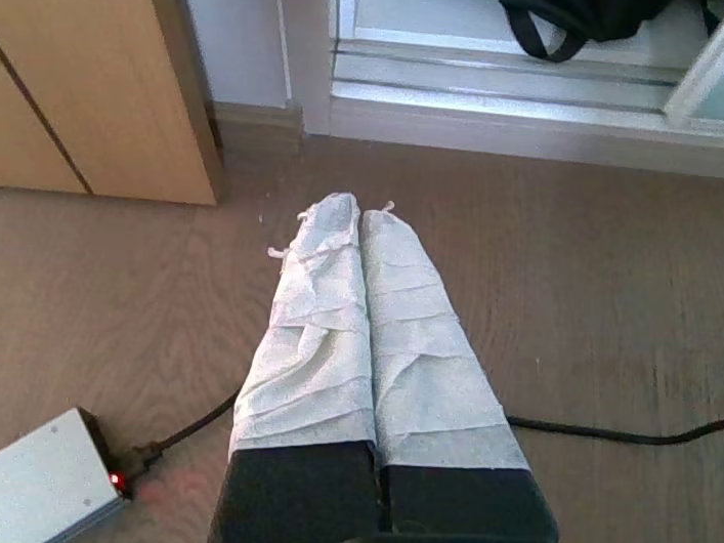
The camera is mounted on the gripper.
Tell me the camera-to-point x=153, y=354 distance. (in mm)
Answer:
725 millimetres
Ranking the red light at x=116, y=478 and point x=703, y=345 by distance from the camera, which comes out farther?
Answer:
point x=703, y=345
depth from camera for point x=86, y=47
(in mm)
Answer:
530 millimetres
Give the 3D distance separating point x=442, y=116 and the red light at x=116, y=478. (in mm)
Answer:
542 millimetres
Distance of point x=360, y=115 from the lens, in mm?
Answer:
815 millimetres
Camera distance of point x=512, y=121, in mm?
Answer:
804 millimetres
